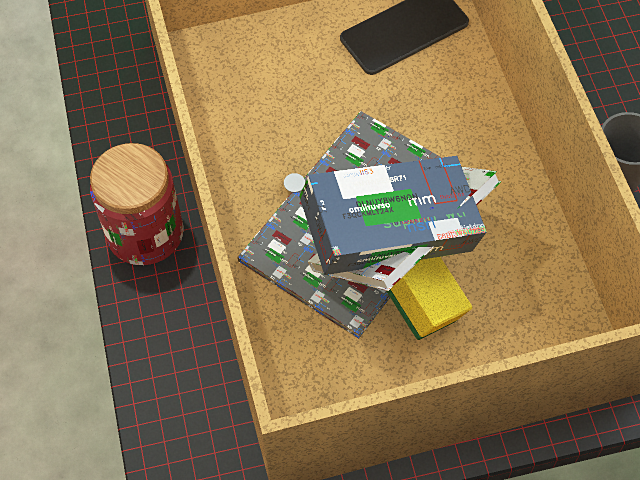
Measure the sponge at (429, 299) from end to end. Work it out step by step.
True span ≈ 6.8 cm
Edge pixels: (410, 269), (446, 325)
Apparent span = √((446 − 410)² + (325 − 269)²) = 67 px
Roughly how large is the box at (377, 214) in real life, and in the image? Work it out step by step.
True span ≈ 16.9 cm
Edge pixels: (309, 226), (473, 199)
Apparent span = √((473 − 309)² + (226 − 199)²) = 166 px
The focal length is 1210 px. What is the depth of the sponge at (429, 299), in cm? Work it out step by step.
Distance from the camera = focal length × true span ÷ apparent span = 1210 × 6.8 ÷ 67 = 122.8 cm
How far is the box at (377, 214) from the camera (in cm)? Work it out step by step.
Distance from the camera = focal length × true span ÷ apparent span = 1210 × 16.9 ÷ 166 = 123.2 cm
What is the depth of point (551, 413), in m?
1.215
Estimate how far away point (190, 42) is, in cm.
146.1
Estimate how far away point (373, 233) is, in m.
1.166
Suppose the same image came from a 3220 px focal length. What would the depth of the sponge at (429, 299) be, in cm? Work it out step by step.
Distance from the camera = focal length × true span ÷ apparent span = 3220 × 6.8 ÷ 67 = 326.8 cm
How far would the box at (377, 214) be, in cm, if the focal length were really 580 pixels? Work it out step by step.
Distance from the camera = focal length × true span ÷ apparent span = 580 × 16.9 ÷ 166 = 59.0 cm
